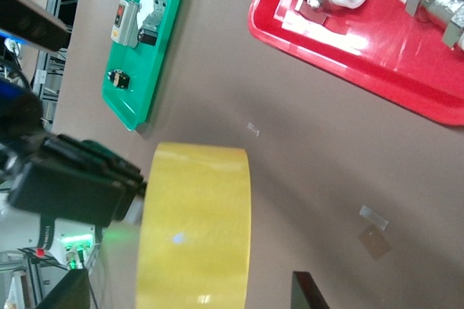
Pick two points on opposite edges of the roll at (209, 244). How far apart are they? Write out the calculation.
Physical size ~ 4.7 cm
Edges: (139, 239), (249, 248)
Apparent size = sqrt((249 - 139)**2 + (248 - 239)**2) = 110 px
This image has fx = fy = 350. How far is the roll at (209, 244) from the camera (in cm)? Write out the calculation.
Depth = focal length * physical size / apparent size = 350 * 4.7 / 110 = 15.0 cm
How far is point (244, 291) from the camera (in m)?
0.14
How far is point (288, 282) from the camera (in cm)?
43.4
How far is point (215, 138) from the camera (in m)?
0.57
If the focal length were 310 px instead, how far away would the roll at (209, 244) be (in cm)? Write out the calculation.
Depth = focal length * physical size / apparent size = 310 * 4.7 / 110 = 13.2 cm
